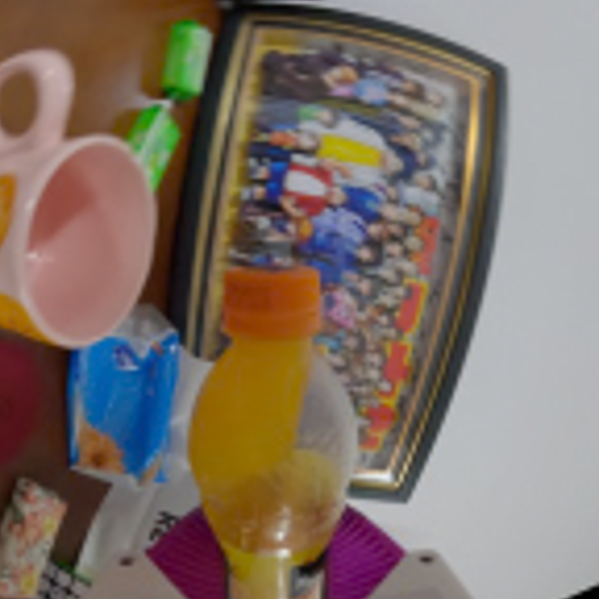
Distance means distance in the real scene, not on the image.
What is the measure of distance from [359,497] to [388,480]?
0.154 feet

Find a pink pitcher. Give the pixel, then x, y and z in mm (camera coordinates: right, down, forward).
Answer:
(43, 230), at (-152, -49, 178)

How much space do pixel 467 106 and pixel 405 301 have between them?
0.874ft

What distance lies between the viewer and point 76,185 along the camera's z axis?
160 mm

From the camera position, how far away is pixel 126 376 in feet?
0.88

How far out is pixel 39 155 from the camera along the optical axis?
0.345 feet

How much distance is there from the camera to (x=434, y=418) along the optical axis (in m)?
0.41

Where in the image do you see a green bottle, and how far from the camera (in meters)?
(172,97), 0.305 meters

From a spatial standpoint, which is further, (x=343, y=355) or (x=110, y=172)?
(x=343, y=355)

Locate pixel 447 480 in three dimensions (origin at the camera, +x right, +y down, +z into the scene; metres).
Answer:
(0.239, 0.273, 0.486)

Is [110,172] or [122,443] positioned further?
[122,443]

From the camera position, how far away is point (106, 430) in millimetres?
266

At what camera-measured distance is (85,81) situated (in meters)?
0.19

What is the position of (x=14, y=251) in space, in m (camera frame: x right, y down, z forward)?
(-0.095, -0.021, 0.094)

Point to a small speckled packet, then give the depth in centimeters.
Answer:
[22,538], 16.0 centimeters

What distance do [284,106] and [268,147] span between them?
5.5 cm

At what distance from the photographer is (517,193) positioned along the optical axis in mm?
407

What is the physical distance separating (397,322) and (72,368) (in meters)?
0.34

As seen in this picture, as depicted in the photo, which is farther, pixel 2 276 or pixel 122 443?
pixel 122 443

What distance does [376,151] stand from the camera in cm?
37.9

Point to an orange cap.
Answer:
(268,305)

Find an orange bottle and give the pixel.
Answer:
(268, 447)
